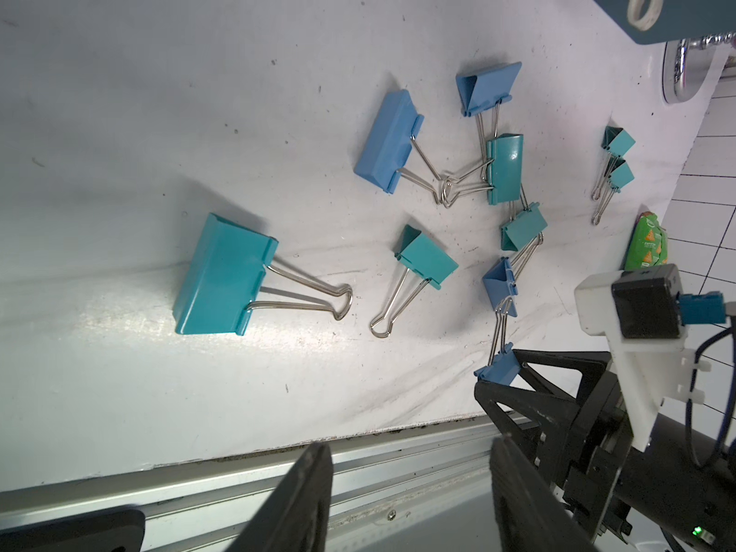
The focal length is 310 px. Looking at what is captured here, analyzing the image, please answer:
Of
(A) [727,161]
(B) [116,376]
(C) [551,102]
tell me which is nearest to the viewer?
(B) [116,376]

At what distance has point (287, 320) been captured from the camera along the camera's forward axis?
19.6 centimetres

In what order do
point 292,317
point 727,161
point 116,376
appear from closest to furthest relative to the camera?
point 116,376 → point 292,317 → point 727,161

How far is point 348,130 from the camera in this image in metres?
0.18

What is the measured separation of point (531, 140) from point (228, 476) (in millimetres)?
342

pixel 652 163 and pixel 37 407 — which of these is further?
pixel 652 163

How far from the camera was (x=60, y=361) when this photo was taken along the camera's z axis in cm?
14.7

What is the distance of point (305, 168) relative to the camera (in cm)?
17.5

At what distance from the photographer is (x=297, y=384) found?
8.40 inches

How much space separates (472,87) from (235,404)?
25.1 centimetres

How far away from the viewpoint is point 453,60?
0.20 meters

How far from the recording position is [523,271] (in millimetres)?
327

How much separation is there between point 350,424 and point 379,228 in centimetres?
14.8

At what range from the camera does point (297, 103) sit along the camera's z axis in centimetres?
16.4

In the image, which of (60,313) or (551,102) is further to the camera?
(551,102)

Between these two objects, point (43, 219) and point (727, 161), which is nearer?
point (43, 219)

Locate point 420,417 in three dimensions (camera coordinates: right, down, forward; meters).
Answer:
(0.053, 0.131, 0.300)

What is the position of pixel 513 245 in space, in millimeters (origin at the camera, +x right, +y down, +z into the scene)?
(141, -27, 285)

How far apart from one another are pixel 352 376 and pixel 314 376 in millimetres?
32

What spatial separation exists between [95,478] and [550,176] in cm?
40.1

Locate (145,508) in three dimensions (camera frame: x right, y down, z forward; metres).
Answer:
(-0.122, 0.120, 0.186)

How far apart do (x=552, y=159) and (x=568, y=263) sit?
0.15m

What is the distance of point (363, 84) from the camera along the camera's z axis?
0.18 meters
